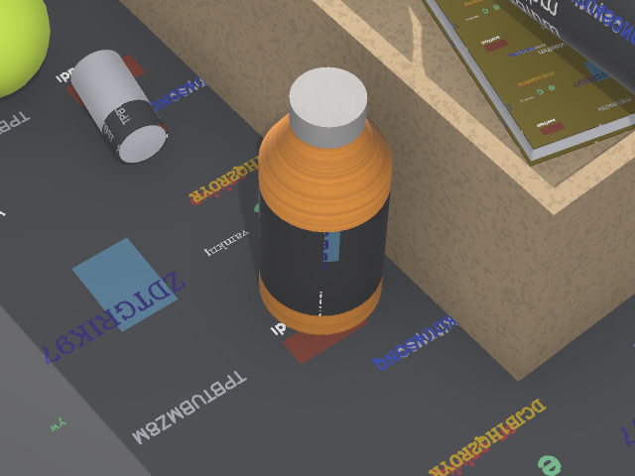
What's the depth of the spot at x=400, y=283 in this frame, in inches?
Answer:
Estimated at 32.4 inches.
Relative to the bottle @ x=323, y=206, how far back does the battery @ x=119, y=106 sit, in inches?
Answer:
Just about 4.4 inches.
Is the spot at x=511, y=215 nearer the camera than the spot at x=217, y=191 is?
Answer:
yep
How far off is the battery @ x=119, y=106 from the spot at x=551, y=17, in inches?
Answer:
About 7.8 inches, straight-line.
need distance the bottle @ x=323, y=206 to the spot at x=400, y=283
Answer in inches.
Answer:
I get 4.0 inches.
